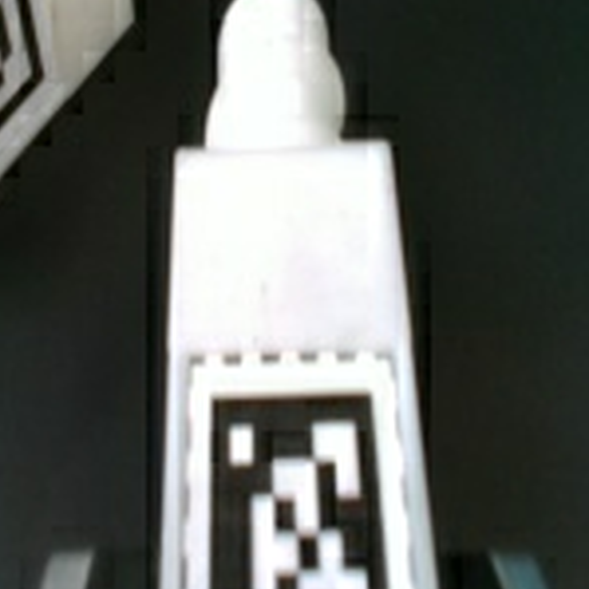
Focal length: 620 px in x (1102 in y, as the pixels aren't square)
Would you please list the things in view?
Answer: White block with rounded top, black-and-white square-patterned marker, partly visible marked object, gripper tips, dark surface
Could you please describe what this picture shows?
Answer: A white block-like object with a rounded knob and a black-and-white patterned marker sits over a dark surface, with part of another patterned object in the upper left corner.
Would pixel 199,353 be farther from the viewpoint than the table at 559,187? Reply YES or NO.
Answer: NO
what is distance of pixel 17,349 to the camera
Answer: Around 11cm
what depth is pixel 231,381 at
Answer: Around 7cm
Say the depth of pixel 432,274.
Answer: Around 12cm
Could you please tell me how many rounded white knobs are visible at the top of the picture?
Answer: There is one rounded white knob at the top.
